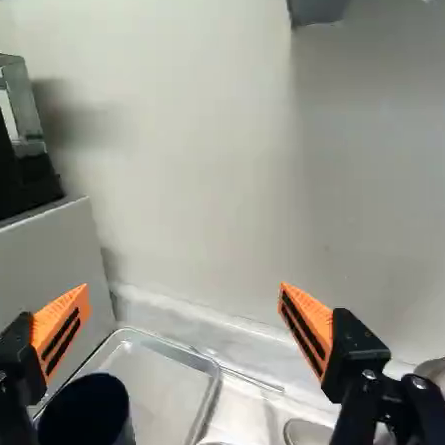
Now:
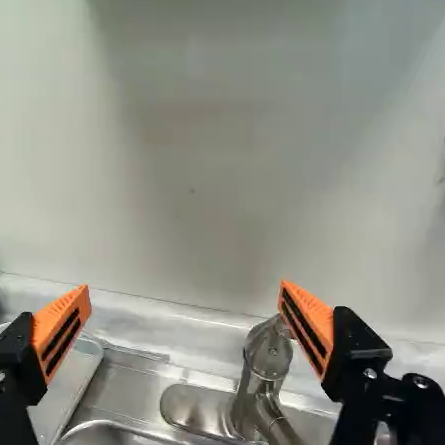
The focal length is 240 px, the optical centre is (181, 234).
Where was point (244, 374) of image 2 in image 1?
hidden
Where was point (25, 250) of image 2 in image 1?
[155, 266]
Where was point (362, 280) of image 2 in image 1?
out of view
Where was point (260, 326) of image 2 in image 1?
[435, 362]
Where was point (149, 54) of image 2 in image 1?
[339, 112]
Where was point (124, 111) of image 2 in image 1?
[300, 155]
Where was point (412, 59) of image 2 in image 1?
out of view
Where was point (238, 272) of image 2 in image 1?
[380, 308]
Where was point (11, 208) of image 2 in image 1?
[158, 228]
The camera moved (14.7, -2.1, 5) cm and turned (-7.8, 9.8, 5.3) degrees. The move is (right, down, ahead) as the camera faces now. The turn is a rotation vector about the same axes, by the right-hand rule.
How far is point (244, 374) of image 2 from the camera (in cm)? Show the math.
Match in image 1: hidden, so can't triangulate
Depth by eye ≈ 26.9 cm
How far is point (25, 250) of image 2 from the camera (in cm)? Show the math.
Match in image 1: (155, 266)
Lens distortion: small
With the camera's turn undone = (155, 266) rotated by (7.8, -9.8, -5.3) degrees = (114, 238)
Shift in x = 114 - 25 = 89 px
Pixels from centre = 114 - 181 = -67 px
Depth = (focal length × move right - pixels from centre × move ahead) / shift = (240 × 14.7 - (-67) × 5) / 89 = (3528 - (-335)) / 89 = 3863 / 89 = 43.4 cm
